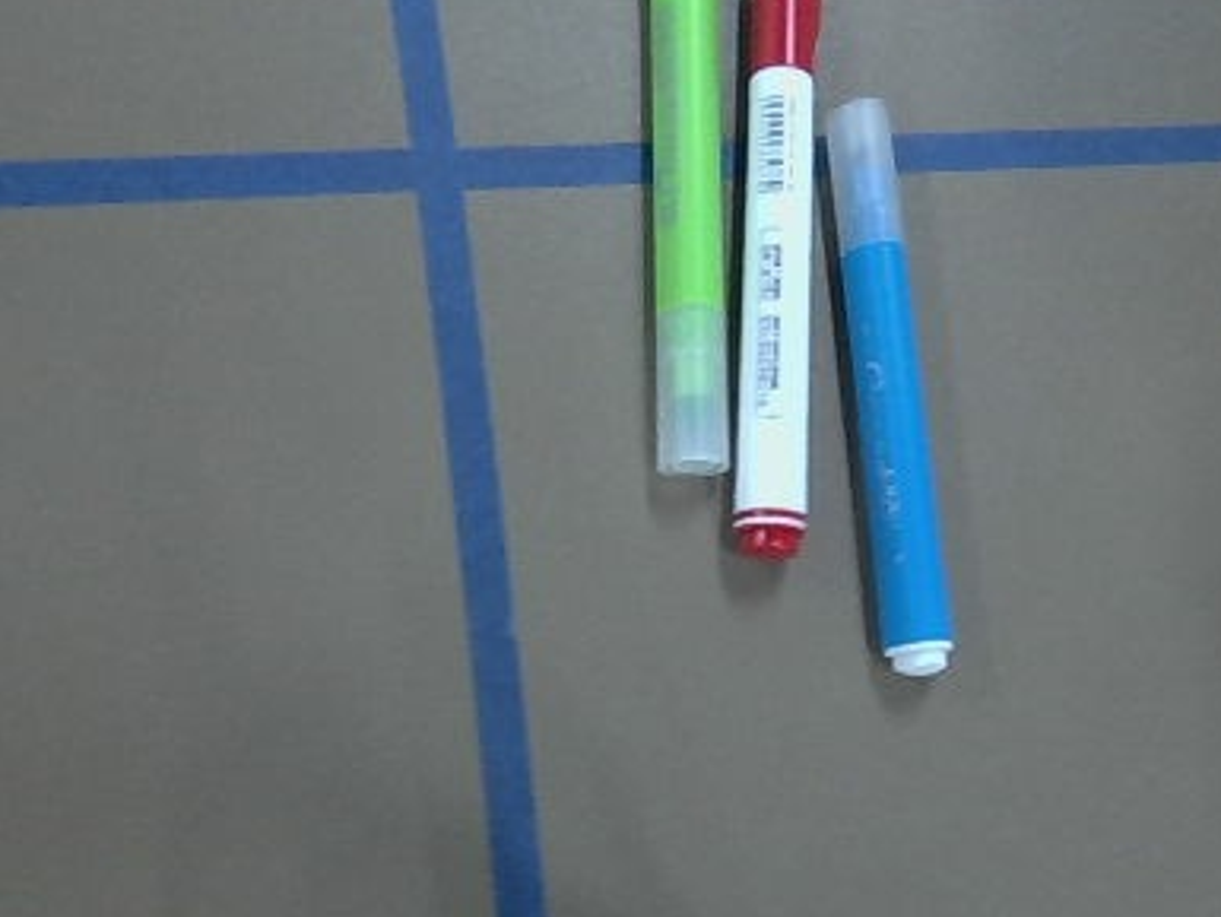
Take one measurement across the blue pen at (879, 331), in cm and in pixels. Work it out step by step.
True span ≈ 13.4 cm
Opposite edges: (852, 103), (921, 673)
Apparent span = √((921 - 852)² + (673 - 103)²) = 574 px
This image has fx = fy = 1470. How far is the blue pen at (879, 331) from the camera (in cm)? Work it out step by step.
Depth = focal length × true span / apparent span = 1470 × 13.4 / 574 = 34.3 cm
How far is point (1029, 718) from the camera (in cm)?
33.4
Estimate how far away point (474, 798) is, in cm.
29.9
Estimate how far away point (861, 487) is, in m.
0.336
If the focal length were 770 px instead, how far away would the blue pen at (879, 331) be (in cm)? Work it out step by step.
Depth = focal length × true span / apparent span = 770 × 13.4 / 574 = 18.0 cm
